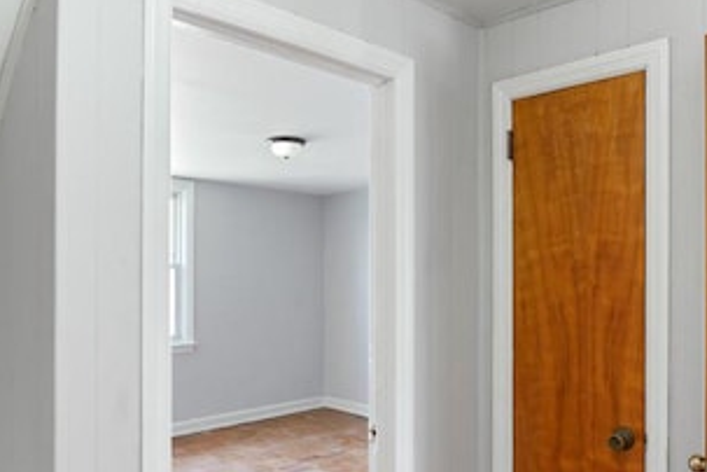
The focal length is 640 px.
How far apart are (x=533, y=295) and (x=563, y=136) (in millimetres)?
534

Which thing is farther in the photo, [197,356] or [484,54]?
[197,356]

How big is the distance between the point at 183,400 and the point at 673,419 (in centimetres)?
493

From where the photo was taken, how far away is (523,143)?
2.22m

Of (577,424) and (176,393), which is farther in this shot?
(176,393)

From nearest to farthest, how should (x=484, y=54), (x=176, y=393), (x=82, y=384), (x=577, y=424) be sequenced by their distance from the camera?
1. (x=82, y=384)
2. (x=577, y=424)
3. (x=484, y=54)
4. (x=176, y=393)

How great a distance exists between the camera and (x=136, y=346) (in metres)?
1.48

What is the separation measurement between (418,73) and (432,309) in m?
0.79

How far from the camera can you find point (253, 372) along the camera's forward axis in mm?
6465

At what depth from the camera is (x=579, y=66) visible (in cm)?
207

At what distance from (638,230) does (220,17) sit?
1313mm

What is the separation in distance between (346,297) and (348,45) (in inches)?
203

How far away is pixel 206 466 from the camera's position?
16.0 ft

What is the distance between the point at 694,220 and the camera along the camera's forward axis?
179cm

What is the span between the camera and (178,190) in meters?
6.08

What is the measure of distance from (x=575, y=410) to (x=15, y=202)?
66.5 inches

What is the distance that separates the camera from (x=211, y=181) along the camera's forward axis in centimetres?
626

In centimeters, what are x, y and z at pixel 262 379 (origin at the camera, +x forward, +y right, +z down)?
(653, -92, 151)

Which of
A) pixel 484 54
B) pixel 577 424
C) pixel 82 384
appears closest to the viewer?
pixel 82 384

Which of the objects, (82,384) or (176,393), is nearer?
(82,384)

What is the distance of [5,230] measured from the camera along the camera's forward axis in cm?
155

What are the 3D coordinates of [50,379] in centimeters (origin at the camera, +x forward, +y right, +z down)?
(135, -63, 31)

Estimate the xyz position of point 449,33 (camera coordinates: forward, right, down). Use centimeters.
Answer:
(230, 34, -69)
